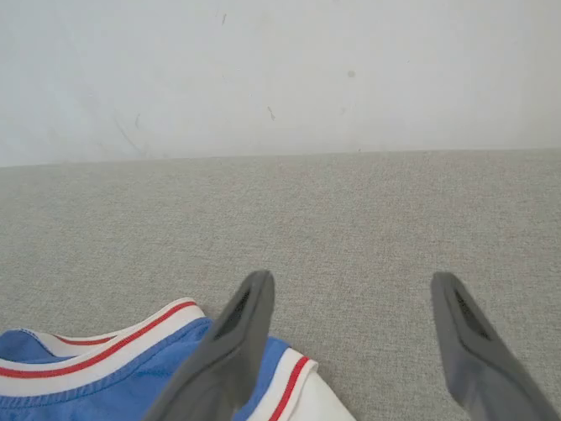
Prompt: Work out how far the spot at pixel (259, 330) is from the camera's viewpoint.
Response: Looks like 9.3 cm.

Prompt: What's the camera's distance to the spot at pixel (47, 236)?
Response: Somewhere near 41.4 cm.

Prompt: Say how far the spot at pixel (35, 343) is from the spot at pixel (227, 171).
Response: They're about 24.8 cm apart.

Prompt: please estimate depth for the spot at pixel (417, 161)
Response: Somewhere near 40.8 cm.

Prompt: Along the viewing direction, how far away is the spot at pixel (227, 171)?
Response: Maybe 46.8 cm.

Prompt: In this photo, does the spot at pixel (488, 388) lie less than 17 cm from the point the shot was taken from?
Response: Yes

